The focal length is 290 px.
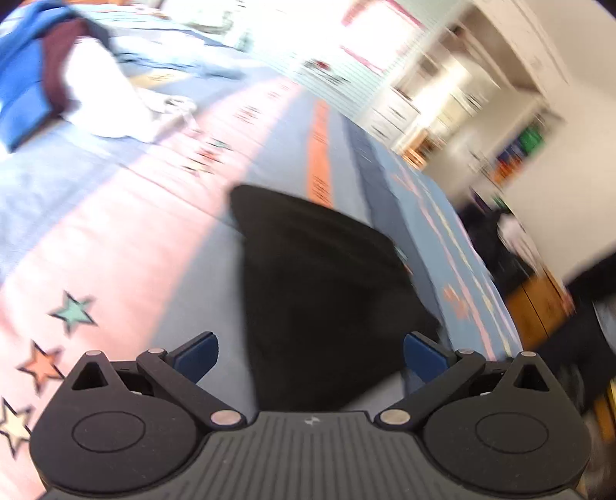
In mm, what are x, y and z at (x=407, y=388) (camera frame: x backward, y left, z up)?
(-277, -103, -132)

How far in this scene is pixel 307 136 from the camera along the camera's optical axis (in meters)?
0.662

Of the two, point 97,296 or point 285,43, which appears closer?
point 97,296

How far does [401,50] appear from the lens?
174.3 cm

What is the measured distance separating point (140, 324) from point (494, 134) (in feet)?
10.102

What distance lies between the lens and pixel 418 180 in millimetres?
1276

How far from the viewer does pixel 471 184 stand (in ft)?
7.907

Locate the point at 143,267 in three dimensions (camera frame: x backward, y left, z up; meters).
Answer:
(-0.192, 0.127, -0.001)

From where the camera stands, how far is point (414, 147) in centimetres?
463.0

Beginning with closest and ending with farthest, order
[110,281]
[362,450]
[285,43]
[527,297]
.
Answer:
[362,450] < [110,281] < [527,297] < [285,43]

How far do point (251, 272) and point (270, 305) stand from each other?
0.121 ft

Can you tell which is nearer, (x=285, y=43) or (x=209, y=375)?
(x=209, y=375)

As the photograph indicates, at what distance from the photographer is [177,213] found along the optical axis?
24.8 cm

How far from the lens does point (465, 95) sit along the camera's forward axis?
3829mm

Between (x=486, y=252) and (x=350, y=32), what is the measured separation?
188.6 centimetres

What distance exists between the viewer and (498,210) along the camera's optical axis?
1768 mm

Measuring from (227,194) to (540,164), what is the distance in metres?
2.758
